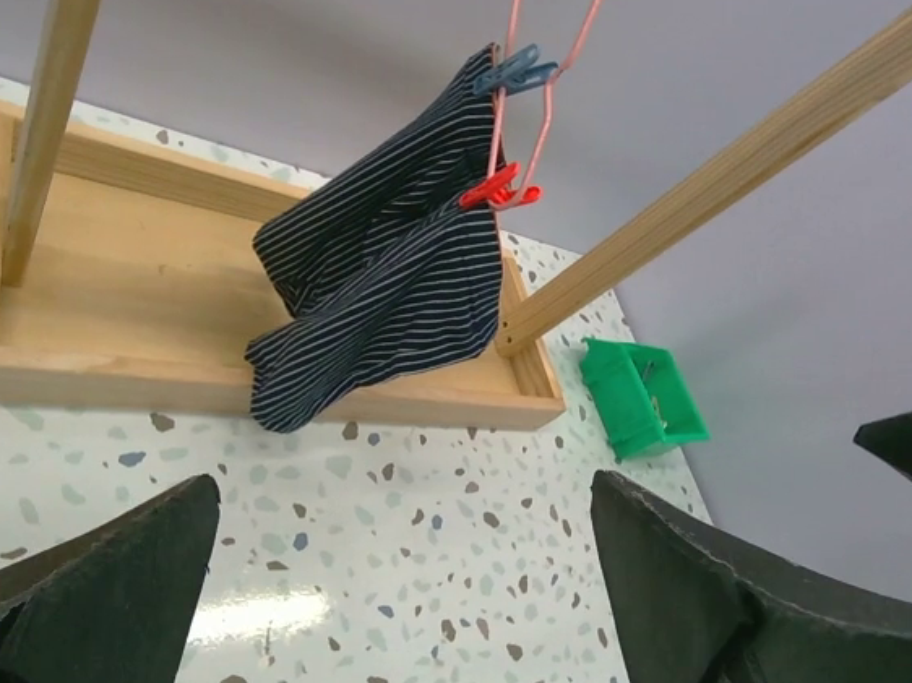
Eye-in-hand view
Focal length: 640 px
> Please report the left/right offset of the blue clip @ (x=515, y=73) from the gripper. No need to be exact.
Probably 2 inches to the right.
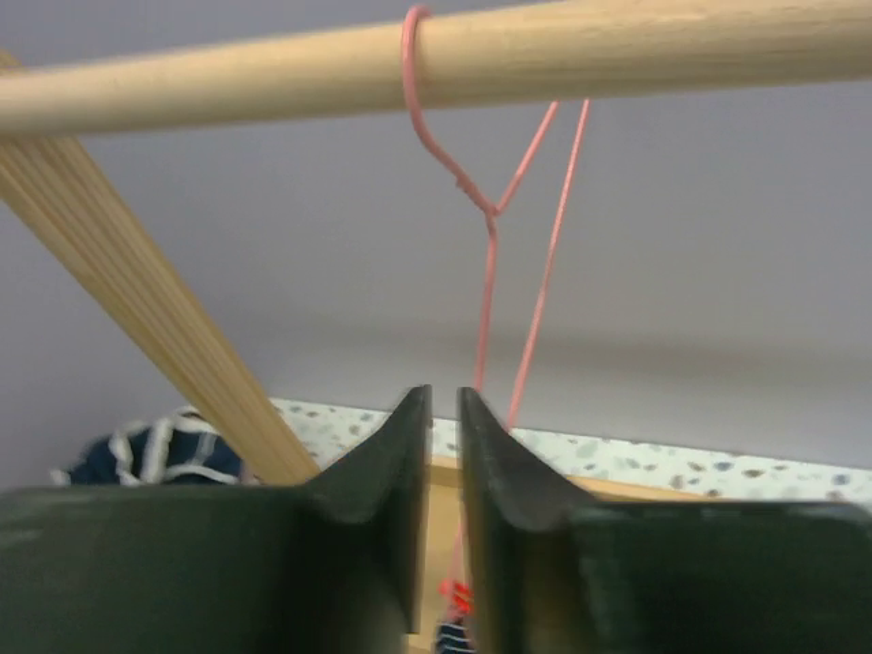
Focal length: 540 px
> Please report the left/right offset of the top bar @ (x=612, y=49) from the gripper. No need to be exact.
Probably 2 inches to the right.
